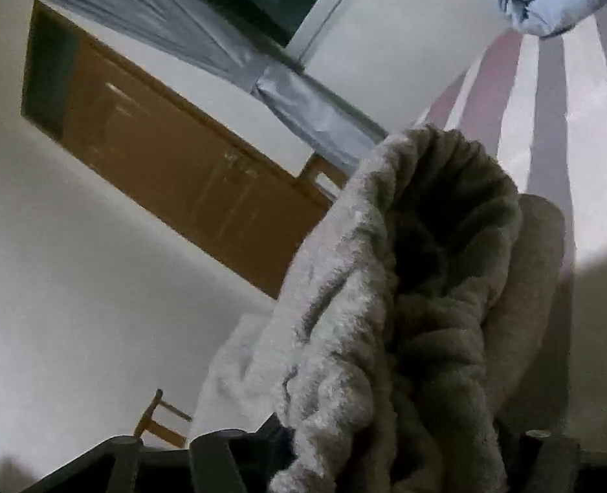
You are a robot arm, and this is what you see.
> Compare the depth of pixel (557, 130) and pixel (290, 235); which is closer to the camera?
I'd say pixel (557, 130).
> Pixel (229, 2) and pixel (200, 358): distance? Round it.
About 5 ft.
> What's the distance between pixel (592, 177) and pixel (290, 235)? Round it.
Around 6 ft.
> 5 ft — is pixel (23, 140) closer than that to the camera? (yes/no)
No
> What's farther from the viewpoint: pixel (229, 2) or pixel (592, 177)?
It would be pixel (229, 2).
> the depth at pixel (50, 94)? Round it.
7 ft from the camera.
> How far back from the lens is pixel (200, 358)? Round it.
Roughly 8 ft.
